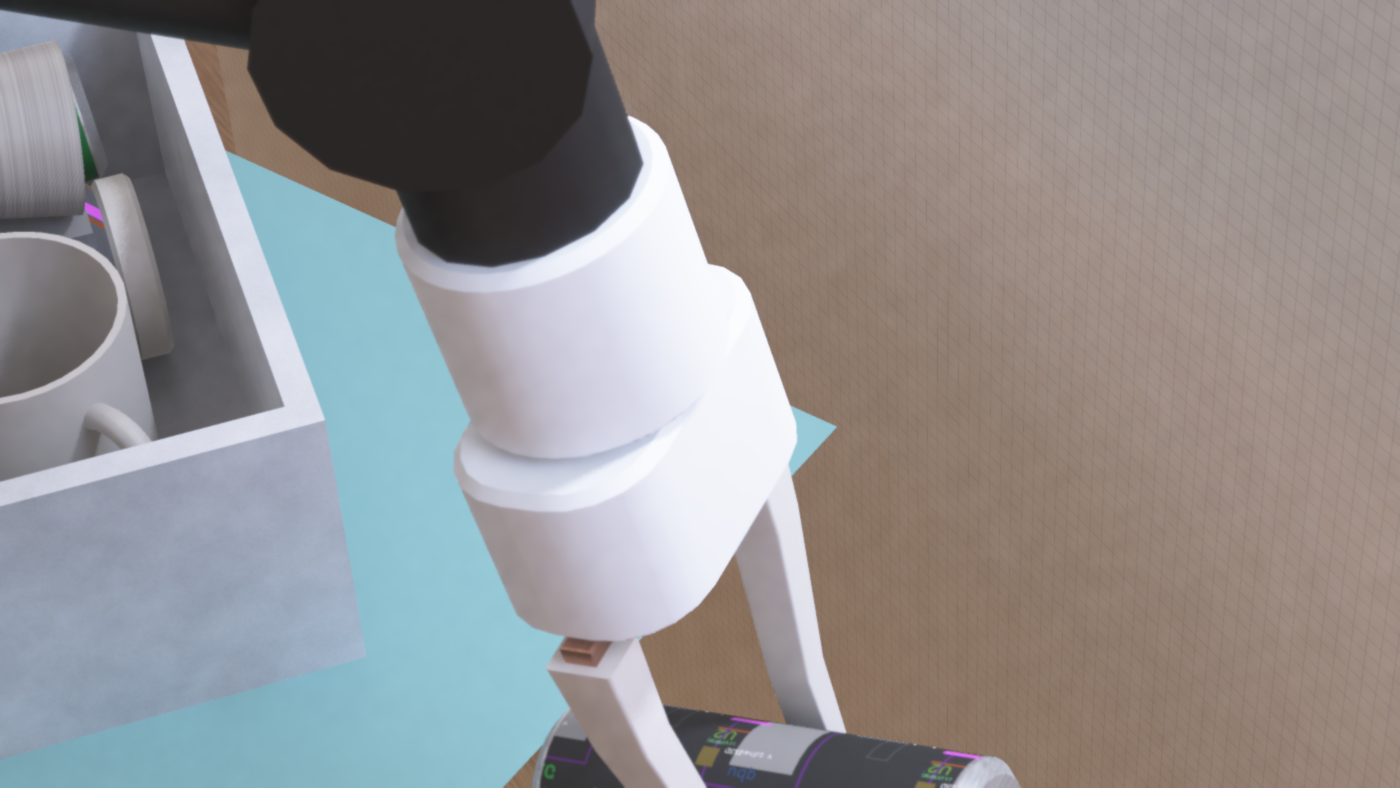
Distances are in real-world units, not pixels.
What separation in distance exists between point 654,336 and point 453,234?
5.5cm

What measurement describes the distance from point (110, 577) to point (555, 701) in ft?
0.537

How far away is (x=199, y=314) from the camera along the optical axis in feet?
4.513

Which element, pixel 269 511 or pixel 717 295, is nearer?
pixel 717 295

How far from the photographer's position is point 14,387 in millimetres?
1290

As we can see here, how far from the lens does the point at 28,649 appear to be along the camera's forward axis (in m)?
1.187

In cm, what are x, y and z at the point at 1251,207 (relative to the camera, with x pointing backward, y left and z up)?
(-126.4, -20.2, 6.8)

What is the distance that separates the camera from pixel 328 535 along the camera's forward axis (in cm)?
119.8

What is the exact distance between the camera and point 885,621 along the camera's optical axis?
1.737 meters

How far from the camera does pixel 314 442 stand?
1166mm

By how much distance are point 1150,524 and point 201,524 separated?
0.444m

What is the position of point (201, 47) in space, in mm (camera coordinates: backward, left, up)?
(-2943, 424, 295)

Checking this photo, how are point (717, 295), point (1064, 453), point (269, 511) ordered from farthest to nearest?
point (1064, 453)
point (269, 511)
point (717, 295)

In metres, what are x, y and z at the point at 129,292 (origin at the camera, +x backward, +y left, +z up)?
(-1.305, 0.215, 0.038)

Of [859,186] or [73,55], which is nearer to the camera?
[73,55]

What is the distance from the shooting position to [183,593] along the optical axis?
1.193m

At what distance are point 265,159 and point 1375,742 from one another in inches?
47.70

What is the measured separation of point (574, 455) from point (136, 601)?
394 millimetres

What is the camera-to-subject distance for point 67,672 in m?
1.201

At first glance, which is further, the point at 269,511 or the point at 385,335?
the point at 385,335

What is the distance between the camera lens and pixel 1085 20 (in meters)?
1.314

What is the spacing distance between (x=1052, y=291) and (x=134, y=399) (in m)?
0.404

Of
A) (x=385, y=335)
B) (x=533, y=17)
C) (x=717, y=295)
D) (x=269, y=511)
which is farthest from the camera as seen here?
(x=385, y=335)
